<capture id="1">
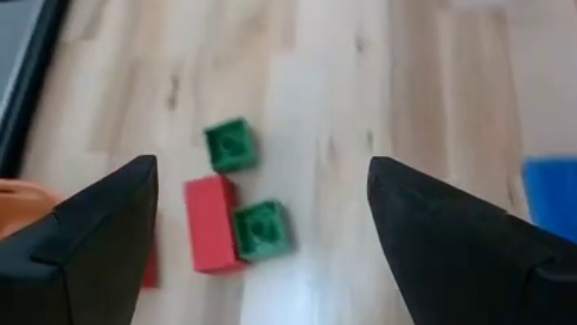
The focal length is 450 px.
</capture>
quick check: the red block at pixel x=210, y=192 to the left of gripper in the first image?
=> Yes
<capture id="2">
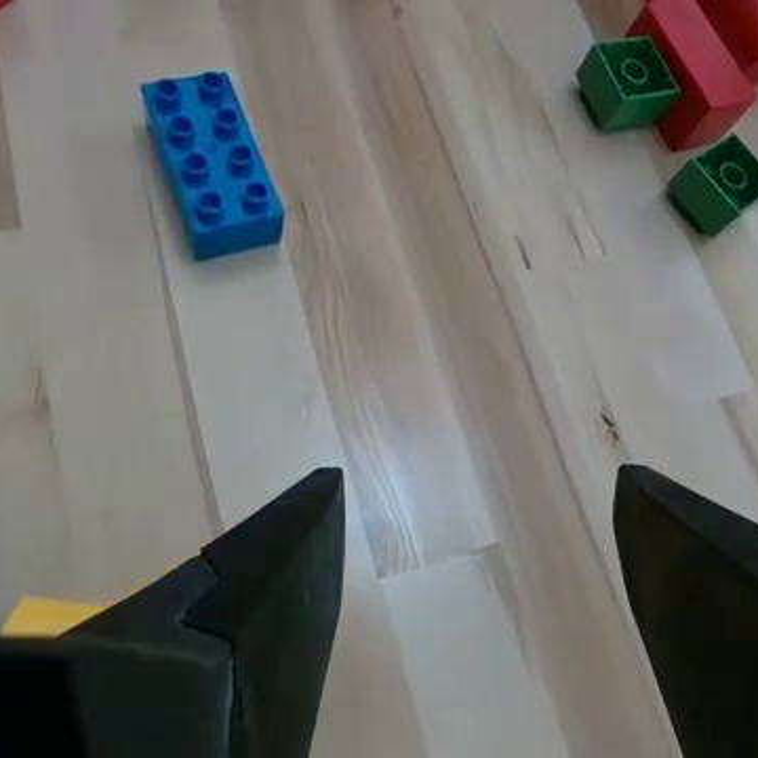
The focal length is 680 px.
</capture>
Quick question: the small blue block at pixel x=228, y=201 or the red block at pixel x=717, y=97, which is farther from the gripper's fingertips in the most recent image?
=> The red block
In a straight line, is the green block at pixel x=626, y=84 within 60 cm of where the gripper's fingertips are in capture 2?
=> Yes
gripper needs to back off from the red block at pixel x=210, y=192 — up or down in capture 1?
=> Up
